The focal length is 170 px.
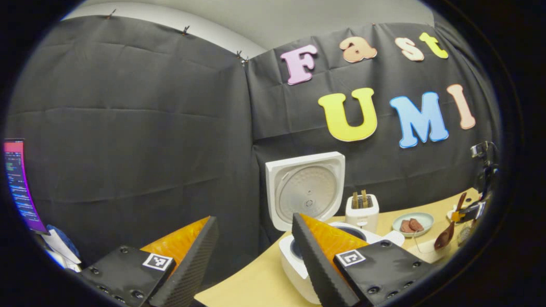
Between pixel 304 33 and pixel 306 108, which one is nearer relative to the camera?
pixel 306 108

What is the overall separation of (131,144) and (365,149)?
1148 millimetres

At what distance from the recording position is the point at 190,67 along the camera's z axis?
79.8 centimetres

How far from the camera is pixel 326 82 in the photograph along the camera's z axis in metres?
0.94

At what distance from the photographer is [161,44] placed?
599mm

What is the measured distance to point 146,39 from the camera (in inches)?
19.71

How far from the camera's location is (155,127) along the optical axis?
60.9 cm

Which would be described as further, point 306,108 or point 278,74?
point 278,74

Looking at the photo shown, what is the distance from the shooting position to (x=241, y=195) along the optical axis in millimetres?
1061

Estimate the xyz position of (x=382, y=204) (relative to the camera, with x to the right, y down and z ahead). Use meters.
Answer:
(0.641, 0.336, 0.768)

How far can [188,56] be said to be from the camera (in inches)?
30.82

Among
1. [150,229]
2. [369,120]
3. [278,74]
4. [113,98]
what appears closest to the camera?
[113,98]

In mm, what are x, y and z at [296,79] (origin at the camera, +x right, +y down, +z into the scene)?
(179, -583, 1053)

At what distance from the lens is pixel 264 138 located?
1.19 meters

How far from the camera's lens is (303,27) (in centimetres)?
197.2

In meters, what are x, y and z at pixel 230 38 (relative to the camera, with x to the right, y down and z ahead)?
(-0.601, -2.077, 1.990)

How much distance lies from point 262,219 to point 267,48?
322.7cm

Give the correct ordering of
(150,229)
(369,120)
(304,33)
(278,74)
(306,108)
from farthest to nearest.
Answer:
1. (304,33)
2. (278,74)
3. (306,108)
4. (369,120)
5. (150,229)

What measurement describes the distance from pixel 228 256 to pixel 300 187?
0.83 metres

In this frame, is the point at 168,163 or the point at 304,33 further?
the point at 304,33

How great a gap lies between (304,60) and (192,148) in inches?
39.68

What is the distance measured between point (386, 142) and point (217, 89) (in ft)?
3.66

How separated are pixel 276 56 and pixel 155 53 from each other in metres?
0.92
